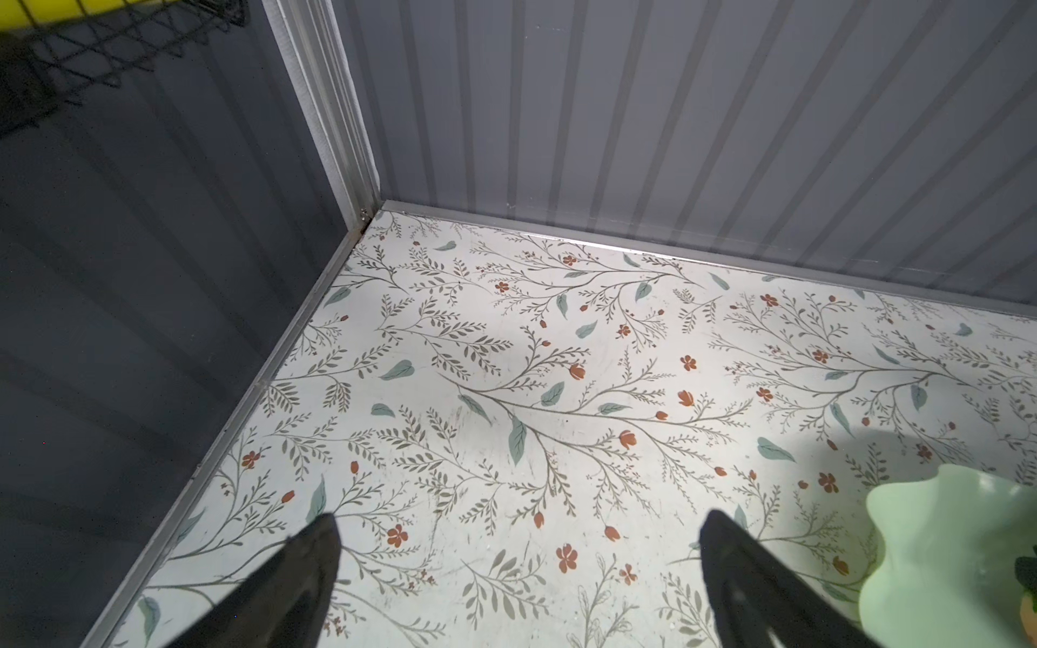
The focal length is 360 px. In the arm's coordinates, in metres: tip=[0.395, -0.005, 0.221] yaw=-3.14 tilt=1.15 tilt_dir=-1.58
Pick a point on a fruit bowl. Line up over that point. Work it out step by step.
Fruit bowl: pixel (941, 595)
Spot straight below the gripper: (505, 600)
Error right in the image ≈ 0.311 m
Error up in the image ≈ 0.000 m
Image right, in the arm's axes = (cos(yaw), sin(yaw)) = (cos(-3.14), sin(-3.14)) = (-1.000, -0.002)
Image up, in the arm's axes = (-sin(yaw), cos(yaw)) = (0.002, -1.000)
Move = error right × image right + error up × image up = 0.311 × (-1.000, -0.002) + 0.000 × (0.002, -1.000) = (-0.311, -0.001) m
New position = tip + move = (0.395, -0.005) + (-0.311, -0.001) = (0.084, -0.006) m
Length of the move = √((-0.311)² + (-0.001)²) = 0.311 m
Already lined up (within 0.02 m)? 0.311 ≥ 0.02, so no
